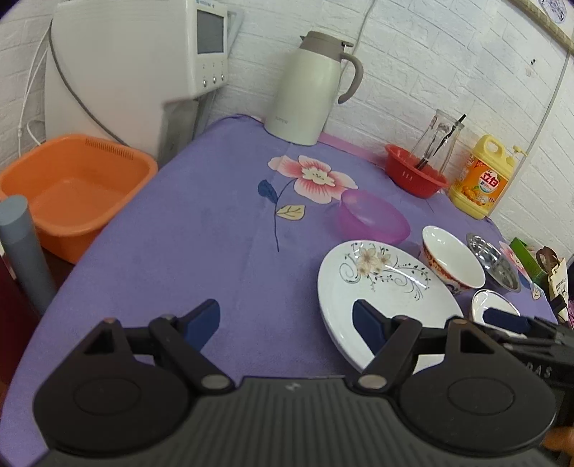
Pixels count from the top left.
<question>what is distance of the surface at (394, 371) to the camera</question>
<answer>6.4 cm, roughly.</answer>
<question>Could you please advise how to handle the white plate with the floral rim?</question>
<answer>Grip it gently by the rim and keep it level so that it doesn't slip or chip.</answer>
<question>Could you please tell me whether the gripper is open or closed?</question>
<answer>It looks open.</answer>
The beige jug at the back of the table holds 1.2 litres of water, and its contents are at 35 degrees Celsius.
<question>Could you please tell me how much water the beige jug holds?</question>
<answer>The beige jug holds 1.2 litres of water.</answer>
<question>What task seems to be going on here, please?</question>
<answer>Possibly handling dishes on a table.</answer>
